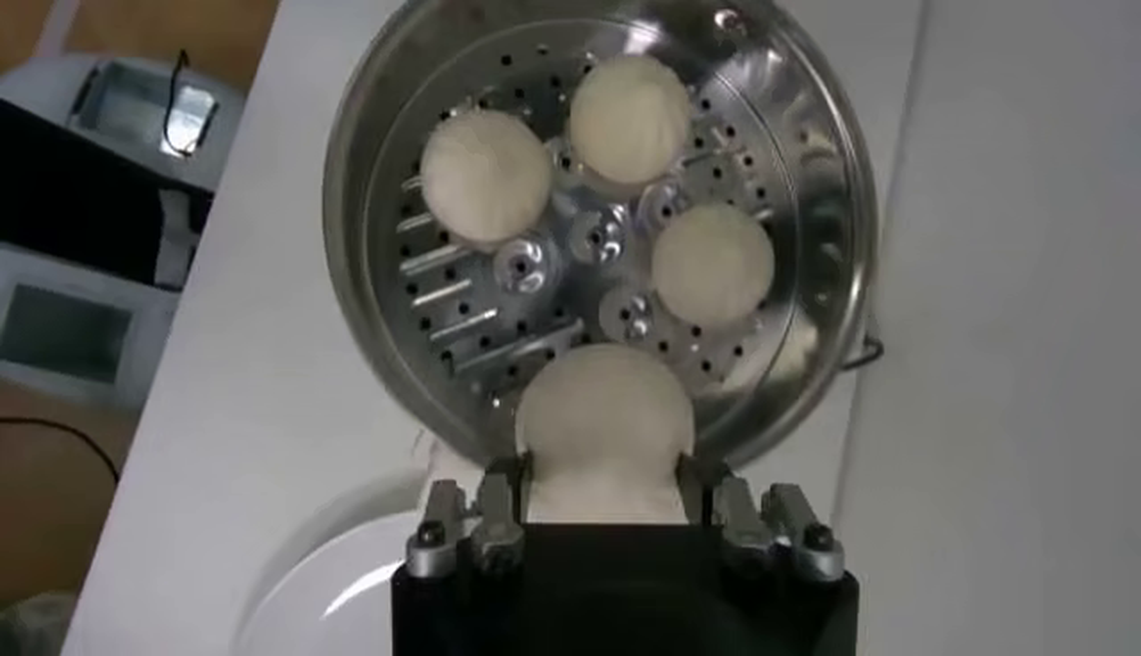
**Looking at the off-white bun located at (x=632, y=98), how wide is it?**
about 72 mm

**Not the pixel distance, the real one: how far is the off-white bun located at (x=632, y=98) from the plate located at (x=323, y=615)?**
about 433 mm

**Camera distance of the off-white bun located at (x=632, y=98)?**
about 343 mm

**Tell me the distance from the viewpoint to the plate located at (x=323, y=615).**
about 451 mm

